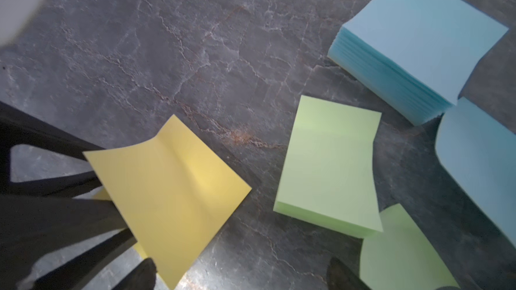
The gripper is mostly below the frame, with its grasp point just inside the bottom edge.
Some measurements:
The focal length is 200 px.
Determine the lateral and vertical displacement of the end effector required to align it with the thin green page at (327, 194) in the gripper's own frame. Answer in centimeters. The alignment correction needed for the thin green page at (327, 194) in gripper coordinates is 4.7 centimeters to the right and 2.6 centimeters up.
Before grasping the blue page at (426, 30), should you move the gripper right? yes
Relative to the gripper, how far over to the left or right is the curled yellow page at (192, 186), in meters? Compared with the fingertips, the curled yellow page at (192, 186) sits off to the side by 0.035 meters to the left.
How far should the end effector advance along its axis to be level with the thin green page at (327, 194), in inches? The approach depth from the fingertips to the thin green page at (327, 194) is about 0.9 inches.
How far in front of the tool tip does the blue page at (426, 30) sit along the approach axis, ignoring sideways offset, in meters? The axial distance from the jaws to the blue page at (426, 30) is 0.088 meters.
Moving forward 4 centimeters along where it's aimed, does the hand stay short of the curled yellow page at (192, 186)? yes
